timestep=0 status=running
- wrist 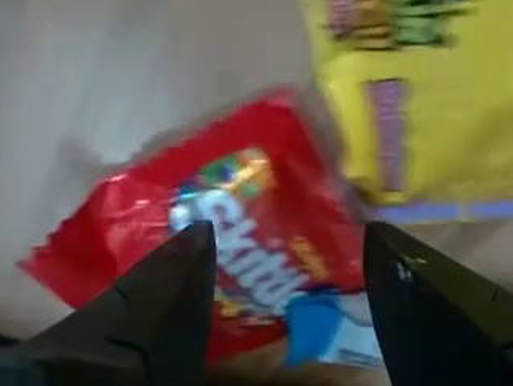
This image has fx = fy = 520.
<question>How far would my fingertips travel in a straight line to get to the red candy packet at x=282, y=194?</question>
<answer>Roughly 0.013 meters.</answer>
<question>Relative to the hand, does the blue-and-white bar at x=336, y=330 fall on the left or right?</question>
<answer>Pretty sure it's right.</answer>
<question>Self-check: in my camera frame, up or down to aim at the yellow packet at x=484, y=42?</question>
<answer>Needs to go up.</answer>
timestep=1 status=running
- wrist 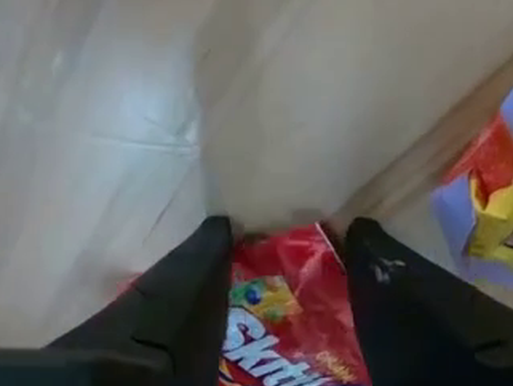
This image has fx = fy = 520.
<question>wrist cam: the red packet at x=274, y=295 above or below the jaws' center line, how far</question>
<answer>Just 0.007 meters down.</answer>
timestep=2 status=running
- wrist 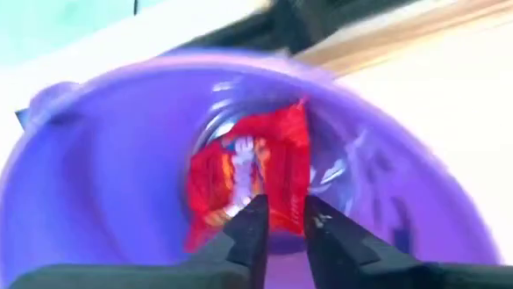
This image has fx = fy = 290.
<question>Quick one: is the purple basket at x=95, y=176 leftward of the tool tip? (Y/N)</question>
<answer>Y.</answer>
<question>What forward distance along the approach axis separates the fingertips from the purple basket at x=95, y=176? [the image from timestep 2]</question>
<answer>About 0.008 meters, forward only.</answer>
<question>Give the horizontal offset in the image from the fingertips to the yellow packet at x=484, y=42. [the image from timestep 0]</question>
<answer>About 0.028 meters to the right, I think.</answer>
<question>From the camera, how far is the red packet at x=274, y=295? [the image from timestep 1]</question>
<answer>Estimated at 0.106 meters.</answer>
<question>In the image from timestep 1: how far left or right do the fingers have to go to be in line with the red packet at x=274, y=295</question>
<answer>My estimate is 0.005 meters to the left.</answer>
